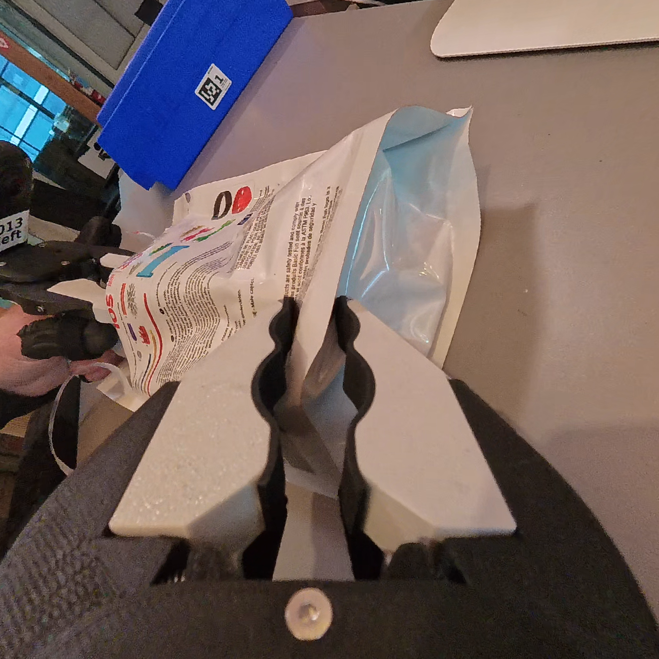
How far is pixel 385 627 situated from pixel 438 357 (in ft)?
0.421

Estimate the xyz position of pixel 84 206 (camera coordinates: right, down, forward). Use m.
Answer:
(-1.421, -0.709, 2.232)

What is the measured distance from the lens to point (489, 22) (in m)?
0.236

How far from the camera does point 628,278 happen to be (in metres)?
0.136

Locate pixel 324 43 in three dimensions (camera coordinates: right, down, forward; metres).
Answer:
(-0.007, -0.281, 0.396)

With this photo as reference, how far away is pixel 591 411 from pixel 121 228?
0.718 meters

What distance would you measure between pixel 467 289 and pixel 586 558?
0.126 meters

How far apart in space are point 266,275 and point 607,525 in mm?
139

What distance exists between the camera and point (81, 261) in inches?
12.55

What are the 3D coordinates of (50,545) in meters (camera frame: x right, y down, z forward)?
(-0.043, 0.033, 0.057)

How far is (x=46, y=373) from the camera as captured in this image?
34.1cm

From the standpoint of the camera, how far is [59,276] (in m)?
0.300

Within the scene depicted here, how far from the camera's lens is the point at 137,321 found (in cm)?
22.8

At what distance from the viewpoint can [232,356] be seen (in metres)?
0.101

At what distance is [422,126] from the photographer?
153mm

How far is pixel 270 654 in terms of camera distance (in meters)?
0.044
